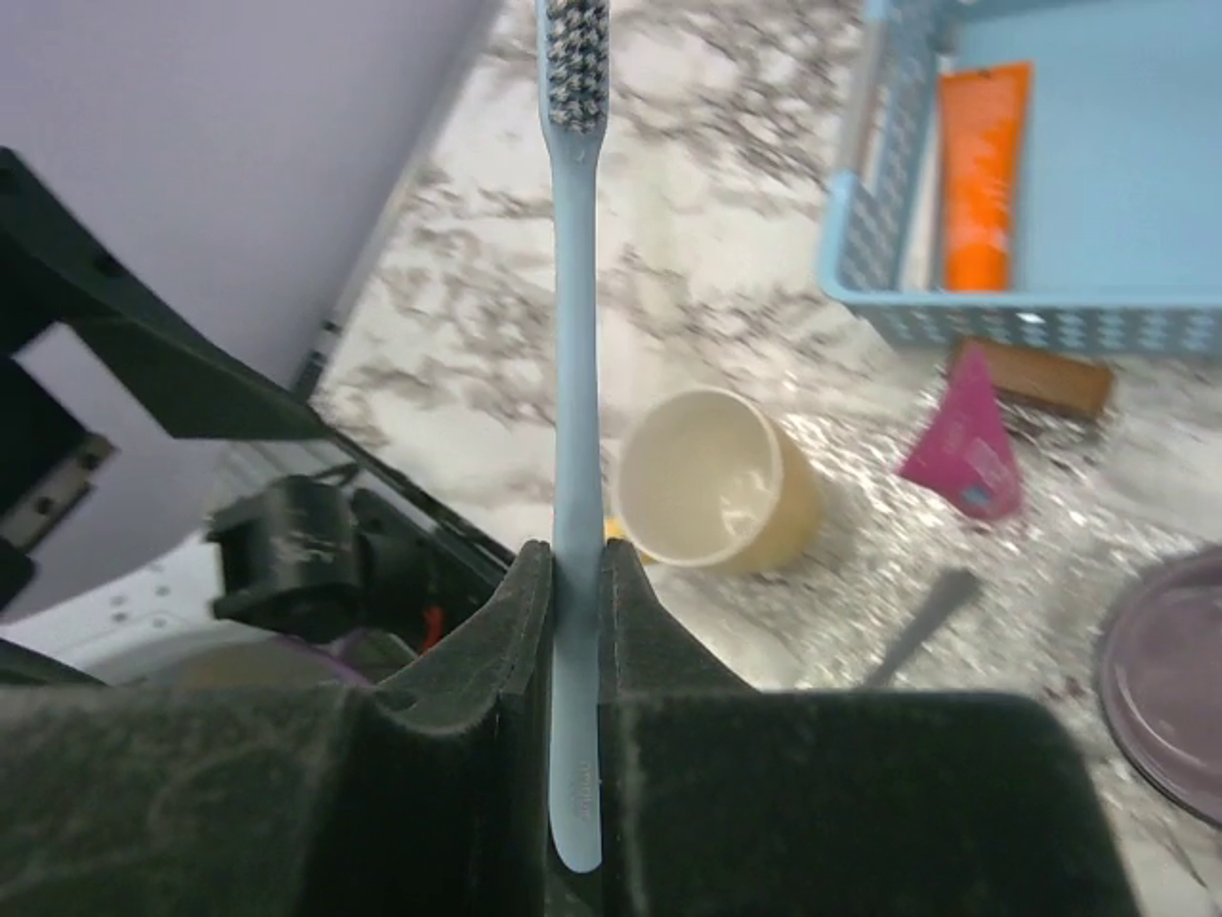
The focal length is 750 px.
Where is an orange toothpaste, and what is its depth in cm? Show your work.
Location: (982, 104)
Edge pixels: (944, 177), (1016, 177)
Apparent size = 1016 - 944 = 72 px
True size ≈ 3.4 cm
Depth = focal length · true size / apparent size = 750 · 3.4 / 72 = 35.4 cm
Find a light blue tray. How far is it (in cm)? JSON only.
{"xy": [1117, 205], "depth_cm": 35.7}
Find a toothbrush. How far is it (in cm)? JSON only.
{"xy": [575, 56], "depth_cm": 9.5}
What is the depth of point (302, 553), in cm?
41.4
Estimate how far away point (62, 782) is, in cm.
3.1
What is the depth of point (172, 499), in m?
0.680
